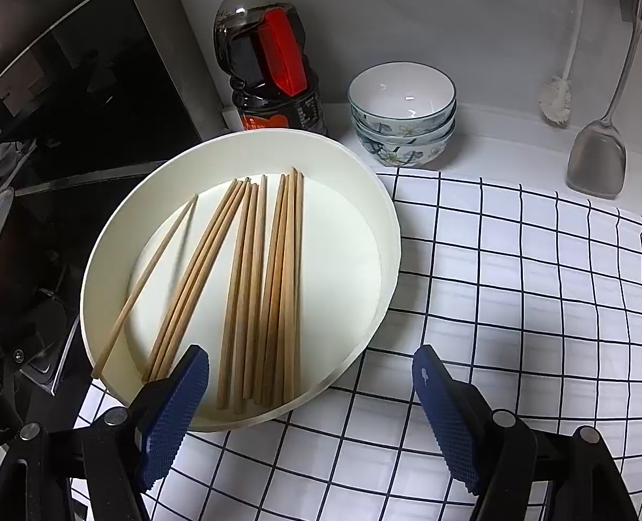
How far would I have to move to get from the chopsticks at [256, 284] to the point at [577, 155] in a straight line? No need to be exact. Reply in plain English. Roughly 38 centimetres.
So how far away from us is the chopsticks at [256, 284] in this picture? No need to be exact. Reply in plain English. Around 28 centimetres.
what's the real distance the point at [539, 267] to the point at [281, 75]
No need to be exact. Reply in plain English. Around 32 centimetres.
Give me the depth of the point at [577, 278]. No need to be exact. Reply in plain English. It's 26 centimetres away.
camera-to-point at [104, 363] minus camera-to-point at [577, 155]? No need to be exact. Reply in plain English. About -8 centimetres.
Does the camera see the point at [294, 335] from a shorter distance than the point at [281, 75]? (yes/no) Yes.
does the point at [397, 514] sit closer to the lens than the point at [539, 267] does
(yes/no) Yes.
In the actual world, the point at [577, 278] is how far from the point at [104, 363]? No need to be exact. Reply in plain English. They're about 44 centimetres apart.
